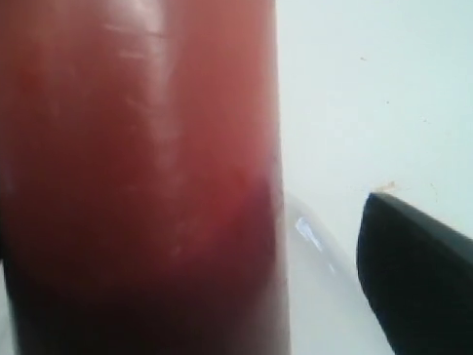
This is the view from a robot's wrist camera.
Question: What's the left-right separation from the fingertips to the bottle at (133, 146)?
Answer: Should be 0.008 m to the left.

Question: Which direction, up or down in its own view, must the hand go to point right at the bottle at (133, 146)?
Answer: Head up to aim at the bottle at (133, 146).

